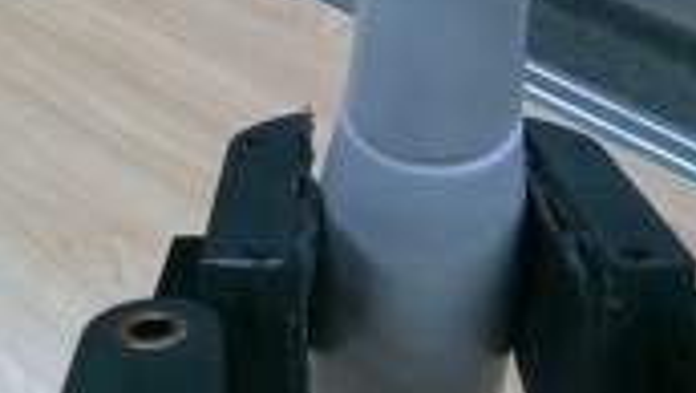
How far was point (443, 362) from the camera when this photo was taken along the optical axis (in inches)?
3.68

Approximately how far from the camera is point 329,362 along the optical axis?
97 millimetres

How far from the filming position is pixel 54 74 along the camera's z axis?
0.41 metres

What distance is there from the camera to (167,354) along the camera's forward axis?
2.71 inches

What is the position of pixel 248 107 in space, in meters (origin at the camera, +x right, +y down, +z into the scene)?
(-0.047, -0.042, 0.411)

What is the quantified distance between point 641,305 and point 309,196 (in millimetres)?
34

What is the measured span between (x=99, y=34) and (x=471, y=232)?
37.8 centimetres

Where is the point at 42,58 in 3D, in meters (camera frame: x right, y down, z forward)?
(-0.148, -0.067, 0.418)

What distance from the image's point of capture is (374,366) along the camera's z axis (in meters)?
0.09

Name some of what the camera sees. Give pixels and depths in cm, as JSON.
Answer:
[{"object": "white plastic tube", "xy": [447, 30], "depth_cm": 7.7}]

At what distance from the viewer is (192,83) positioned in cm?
41.7

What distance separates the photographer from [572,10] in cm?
135.1

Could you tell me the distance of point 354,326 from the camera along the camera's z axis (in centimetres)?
9.3

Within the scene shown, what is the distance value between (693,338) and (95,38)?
397 millimetres

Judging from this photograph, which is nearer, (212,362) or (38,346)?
(212,362)

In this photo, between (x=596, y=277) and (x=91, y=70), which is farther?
(x=91, y=70)

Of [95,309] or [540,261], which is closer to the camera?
[540,261]

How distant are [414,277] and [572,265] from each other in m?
0.02
